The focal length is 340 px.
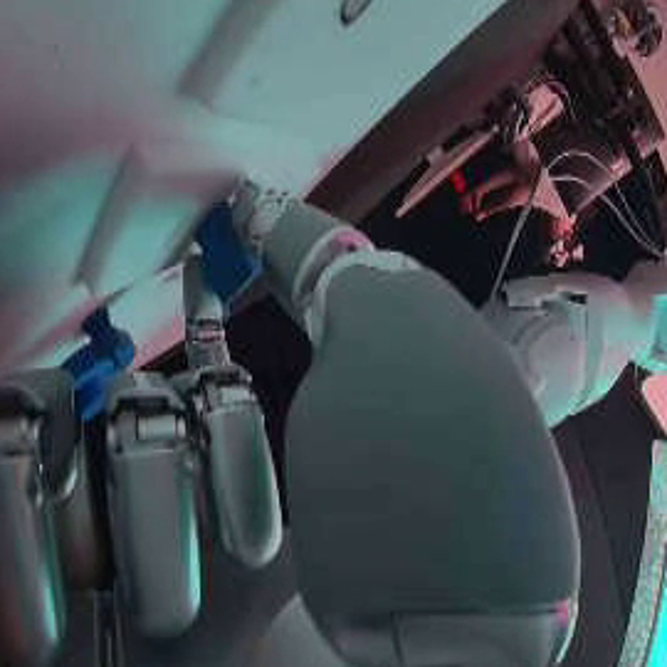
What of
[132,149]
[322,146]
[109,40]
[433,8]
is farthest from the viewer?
[322,146]

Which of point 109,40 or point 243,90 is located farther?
point 243,90

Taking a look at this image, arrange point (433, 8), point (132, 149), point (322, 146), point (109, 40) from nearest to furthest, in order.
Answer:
point (109, 40), point (132, 149), point (433, 8), point (322, 146)

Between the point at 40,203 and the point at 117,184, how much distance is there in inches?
0.84

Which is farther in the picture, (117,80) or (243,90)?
(243,90)

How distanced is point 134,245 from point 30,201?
1.60 inches

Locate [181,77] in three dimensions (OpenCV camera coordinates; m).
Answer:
(-0.033, -0.048, 0.063)

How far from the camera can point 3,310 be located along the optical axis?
6.6 cm

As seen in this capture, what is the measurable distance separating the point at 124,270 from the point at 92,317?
0.04m

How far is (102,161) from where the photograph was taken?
0.209ft

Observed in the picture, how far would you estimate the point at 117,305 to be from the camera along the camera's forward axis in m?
0.13

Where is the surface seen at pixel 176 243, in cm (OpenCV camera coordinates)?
(-5.9, -2.8, 11.5)

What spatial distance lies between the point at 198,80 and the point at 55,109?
3.4cm

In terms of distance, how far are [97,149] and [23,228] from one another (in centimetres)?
2.4

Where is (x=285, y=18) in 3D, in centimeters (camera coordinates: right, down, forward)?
(-0.9, -5.7, 6.2)

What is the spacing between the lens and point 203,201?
4.24 inches

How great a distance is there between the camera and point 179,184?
88 millimetres

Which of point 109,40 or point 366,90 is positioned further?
point 366,90

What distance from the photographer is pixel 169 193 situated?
0.09 meters

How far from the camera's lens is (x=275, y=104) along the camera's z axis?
0.09m

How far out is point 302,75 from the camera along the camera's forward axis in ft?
0.29

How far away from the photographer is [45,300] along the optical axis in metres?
0.08
